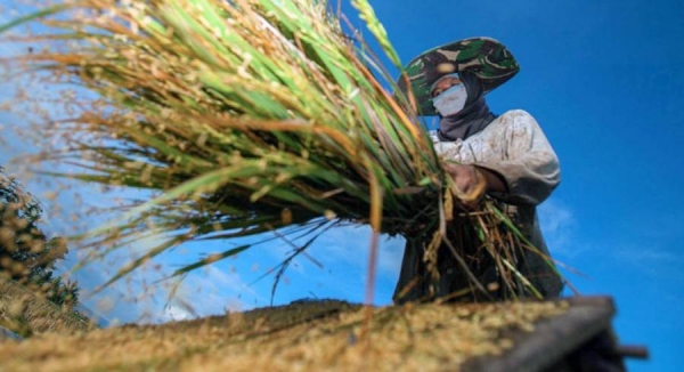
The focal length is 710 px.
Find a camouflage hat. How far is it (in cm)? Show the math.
Position in the image: (458, 61)
Edges: (397, 82), (512, 55)
Apparent size = sqrt((512 - 397)^2 + (82 - 55)^2) = 118 px
Actual size: about 43.8 cm
Distance = focal length * actual size / apparent size = 710 * 43.8 / 118 = 263.5 cm
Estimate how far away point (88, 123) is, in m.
1.40
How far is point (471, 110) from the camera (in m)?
2.47
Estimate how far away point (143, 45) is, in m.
1.39
